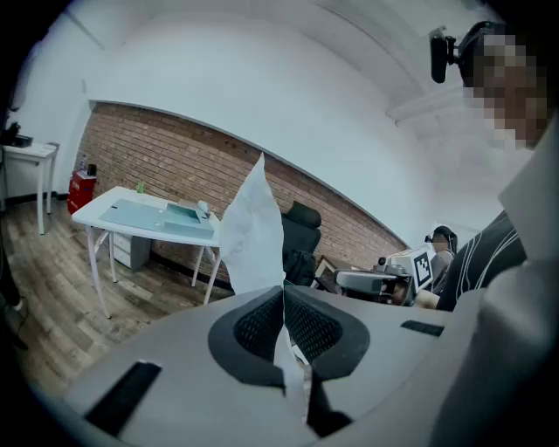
### The spot at <317, 188> nearer to the lens than the spot at <313, 173>? Answer yes or no.
no

### Say whether the spot at <346, 282> sits closer to the lens than the spot at <170, 134> does. Answer yes or no.
yes

### Camera distance of the spot at <318, 261>? Report lengths in cm.
147.4 centimeters

### Compute the norm of the vector from the spot at <170, 134> to the spot at <346, 282>. Report lengths in cm.
157.0 centimeters

### What depth does the camera see the spot at <396, 211> at? Report lengths in cm.
143.5 centimeters

### Compute the depth of the spot at <171, 174> in camera coordinates. Report lengths in cm.
94.1 centimeters

